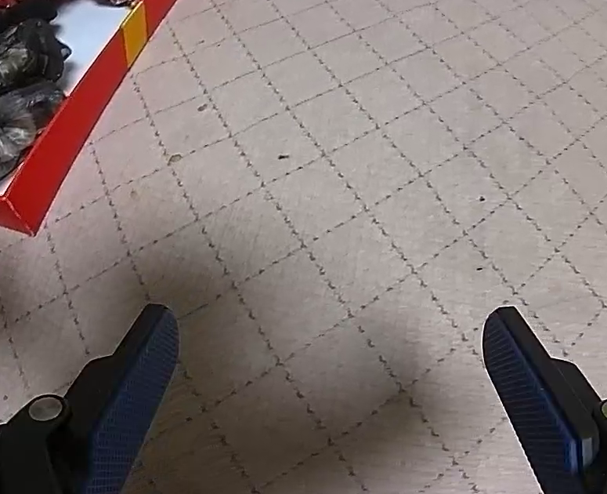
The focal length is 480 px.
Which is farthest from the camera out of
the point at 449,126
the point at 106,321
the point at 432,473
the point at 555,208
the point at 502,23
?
the point at 502,23

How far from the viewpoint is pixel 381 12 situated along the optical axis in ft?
0.919

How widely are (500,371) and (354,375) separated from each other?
8.2 cm

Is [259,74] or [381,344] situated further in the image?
[259,74]

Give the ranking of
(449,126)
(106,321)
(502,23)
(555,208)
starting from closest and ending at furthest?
(106,321)
(555,208)
(449,126)
(502,23)

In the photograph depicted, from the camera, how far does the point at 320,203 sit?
0.211 meters

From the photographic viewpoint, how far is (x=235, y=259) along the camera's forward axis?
19.6cm

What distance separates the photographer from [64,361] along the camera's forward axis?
0.568 feet

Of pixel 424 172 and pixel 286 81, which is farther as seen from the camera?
pixel 286 81

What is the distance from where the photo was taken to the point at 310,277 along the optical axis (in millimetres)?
193

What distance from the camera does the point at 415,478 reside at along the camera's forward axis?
159 millimetres

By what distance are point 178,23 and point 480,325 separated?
0.242m

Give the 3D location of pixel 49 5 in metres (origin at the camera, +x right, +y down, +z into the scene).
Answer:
(-0.151, -0.134, 0.226)

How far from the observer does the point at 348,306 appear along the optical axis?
188 mm

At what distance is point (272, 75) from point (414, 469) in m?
0.204

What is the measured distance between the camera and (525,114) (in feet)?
0.796

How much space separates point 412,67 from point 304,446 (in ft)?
0.683

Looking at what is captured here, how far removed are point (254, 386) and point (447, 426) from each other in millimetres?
73

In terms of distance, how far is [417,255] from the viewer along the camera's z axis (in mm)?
200

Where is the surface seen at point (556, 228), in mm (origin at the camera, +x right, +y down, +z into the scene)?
(121, -6, 207)

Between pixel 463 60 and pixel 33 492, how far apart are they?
287 millimetres

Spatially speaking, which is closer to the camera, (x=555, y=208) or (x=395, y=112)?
(x=555, y=208)

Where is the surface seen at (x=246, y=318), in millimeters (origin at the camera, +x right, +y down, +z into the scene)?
(-22, 28, 184)
